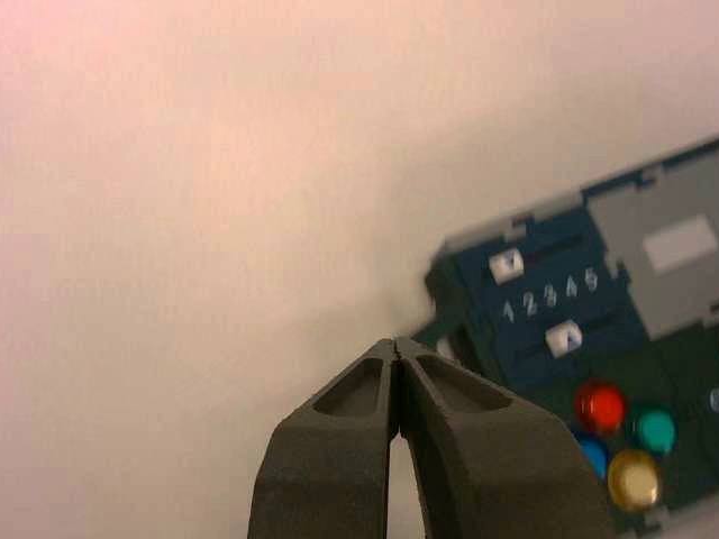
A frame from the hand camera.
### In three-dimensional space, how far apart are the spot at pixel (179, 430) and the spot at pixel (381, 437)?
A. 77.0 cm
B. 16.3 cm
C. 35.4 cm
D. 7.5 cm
C

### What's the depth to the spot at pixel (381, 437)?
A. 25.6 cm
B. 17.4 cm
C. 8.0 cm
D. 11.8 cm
C

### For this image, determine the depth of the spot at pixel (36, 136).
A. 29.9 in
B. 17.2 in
B

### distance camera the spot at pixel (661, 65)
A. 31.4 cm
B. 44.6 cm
B

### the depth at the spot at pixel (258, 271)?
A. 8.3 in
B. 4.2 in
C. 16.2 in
C

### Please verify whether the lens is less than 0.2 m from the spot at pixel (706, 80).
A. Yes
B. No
B

